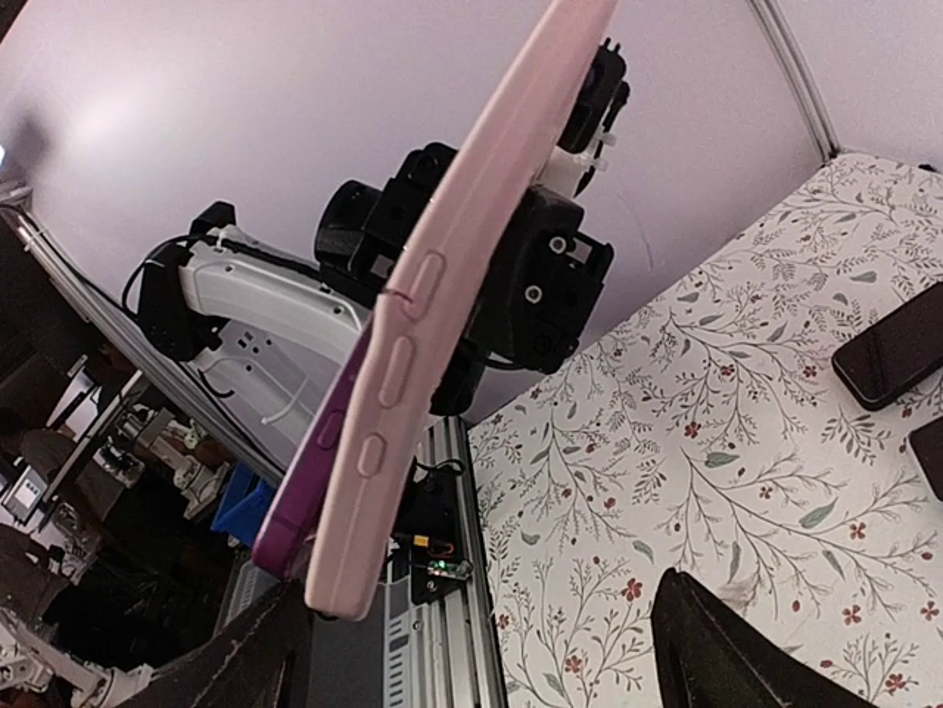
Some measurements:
Which one, the black phone at (x=899, y=350) or the pink case at (x=420, y=313), is farther from the gripper's fingertips? Format: JSON
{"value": "black phone"}
Where is the black phone at (x=899, y=350) relative to the purple case at (x=292, y=515) in the image, left or right? Format: JSON
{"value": "right"}
Relative to where the purple case at (x=292, y=515) is in the frame, is the pink case at (x=420, y=313) up or down? Format: JSON
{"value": "up"}
So to get the purple case at (x=292, y=515) to the black phone at (x=899, y=350), are we moving it closer to the camera or farther from the camera? Format: JSON
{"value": "farther"}
